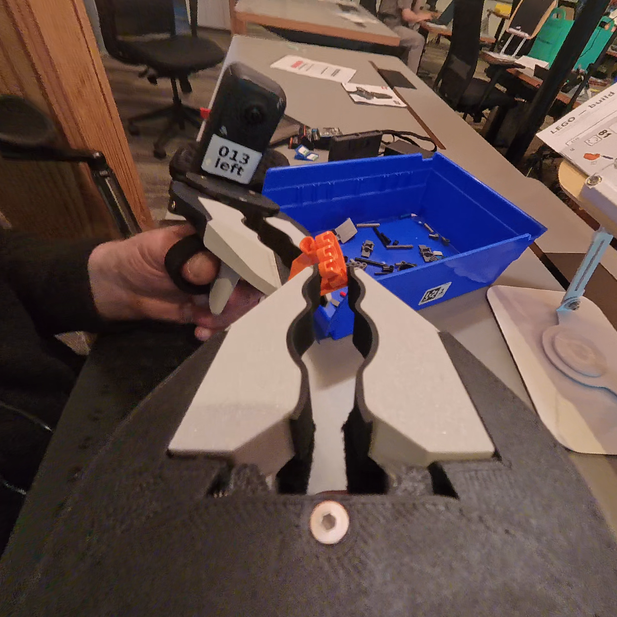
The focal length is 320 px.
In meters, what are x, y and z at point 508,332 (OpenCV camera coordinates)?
(0.250, 0.029, 0.384)

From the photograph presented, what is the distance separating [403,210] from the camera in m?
0.53

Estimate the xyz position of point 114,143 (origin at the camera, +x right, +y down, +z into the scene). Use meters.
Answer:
(-0.345, -0.302, 0.606)

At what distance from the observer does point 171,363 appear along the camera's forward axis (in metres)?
0.31

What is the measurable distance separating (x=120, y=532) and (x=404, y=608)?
4.4 centimetres

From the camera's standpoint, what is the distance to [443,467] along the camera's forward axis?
0.198 ft

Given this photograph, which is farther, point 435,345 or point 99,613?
point 435,345

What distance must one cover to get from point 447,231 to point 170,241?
0.42 m

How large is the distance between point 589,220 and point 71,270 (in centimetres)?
157.4

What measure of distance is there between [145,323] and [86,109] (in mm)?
406

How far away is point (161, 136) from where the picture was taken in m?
2.11

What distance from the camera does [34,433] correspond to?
0.844 ft

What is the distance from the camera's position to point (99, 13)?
1736 mm

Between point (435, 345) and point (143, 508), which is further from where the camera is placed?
point (435, 345)

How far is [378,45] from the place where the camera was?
1545mm

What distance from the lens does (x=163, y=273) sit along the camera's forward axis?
10.08 inches

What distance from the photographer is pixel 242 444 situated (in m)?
0.07

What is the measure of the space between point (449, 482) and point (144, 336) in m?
0.32

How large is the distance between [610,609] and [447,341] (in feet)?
0.18

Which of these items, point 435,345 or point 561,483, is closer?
point 561,483

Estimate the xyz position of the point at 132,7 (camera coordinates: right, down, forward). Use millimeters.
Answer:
(-962, -1685, 1835)
